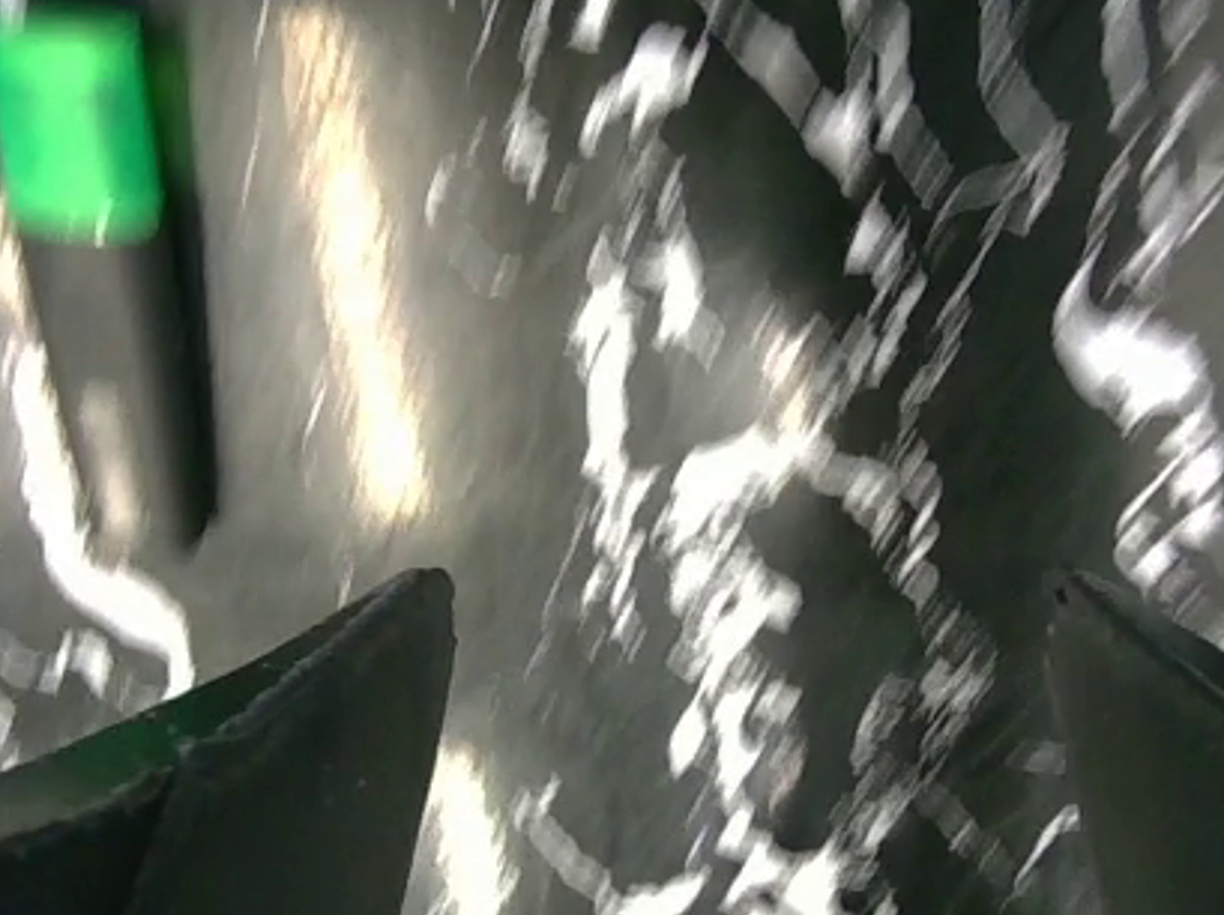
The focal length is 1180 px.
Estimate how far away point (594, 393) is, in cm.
23.1
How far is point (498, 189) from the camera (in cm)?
21.4
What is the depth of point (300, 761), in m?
0.097
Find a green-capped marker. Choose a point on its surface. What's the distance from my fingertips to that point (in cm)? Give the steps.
Where the fingertips would meet: pixel (739, 602), depth ~ 14.9 cm
Green-capped marker: pixel (67, 85), depth ~ 19.5 cm
Ahead = object depth - fingertip depth = 19.5 - 14.9 = 4.6 cm
Right of the fingertips ~ -11.3 cm
Down from the fingertips ~ -8.1 cm
Straight-line distance = sqrt(ahead**2 + right**2 + down**2) = sqrt(4.6**2 + (-11.3)**2 + (-8.1)**2) = 14.6 cm
